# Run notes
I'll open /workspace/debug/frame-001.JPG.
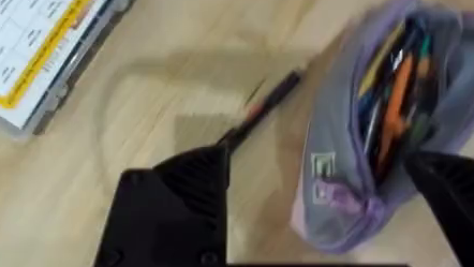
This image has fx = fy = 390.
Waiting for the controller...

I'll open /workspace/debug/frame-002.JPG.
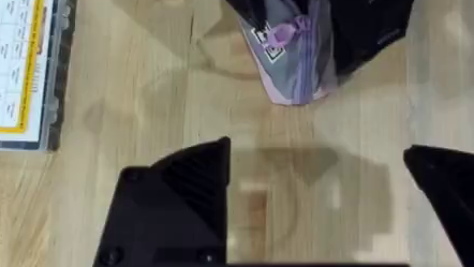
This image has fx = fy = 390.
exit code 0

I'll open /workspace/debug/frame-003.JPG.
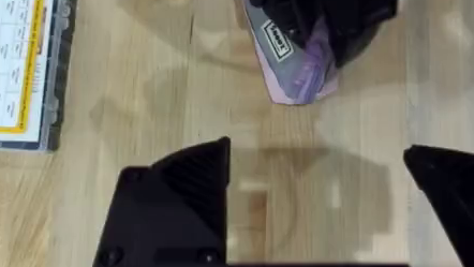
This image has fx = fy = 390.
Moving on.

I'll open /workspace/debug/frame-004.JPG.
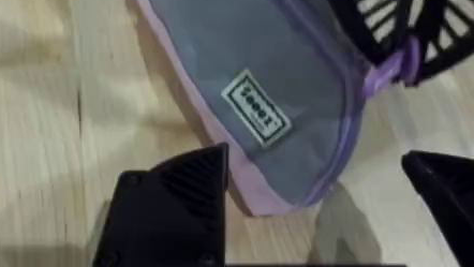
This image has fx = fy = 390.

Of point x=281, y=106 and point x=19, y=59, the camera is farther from point x=19, y=59.
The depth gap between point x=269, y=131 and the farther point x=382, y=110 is 98 mm.
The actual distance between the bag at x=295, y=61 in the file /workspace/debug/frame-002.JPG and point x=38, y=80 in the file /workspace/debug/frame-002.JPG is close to 261 mm.
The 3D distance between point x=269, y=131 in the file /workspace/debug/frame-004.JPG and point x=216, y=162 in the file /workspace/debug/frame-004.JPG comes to 51 mm.
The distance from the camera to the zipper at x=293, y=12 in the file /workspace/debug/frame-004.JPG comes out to 192 mm.
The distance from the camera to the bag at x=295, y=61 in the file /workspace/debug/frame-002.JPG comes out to 344 mm.
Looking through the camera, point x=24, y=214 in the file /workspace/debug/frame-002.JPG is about 416 mm away.
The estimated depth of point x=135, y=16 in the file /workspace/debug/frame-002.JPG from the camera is 437 mm.
